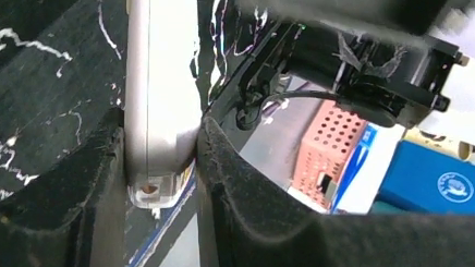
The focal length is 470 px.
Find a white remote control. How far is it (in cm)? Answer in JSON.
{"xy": [161, 92], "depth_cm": 12.4}
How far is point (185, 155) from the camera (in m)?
0.123
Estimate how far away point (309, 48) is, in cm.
46.4
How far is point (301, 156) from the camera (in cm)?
84.0
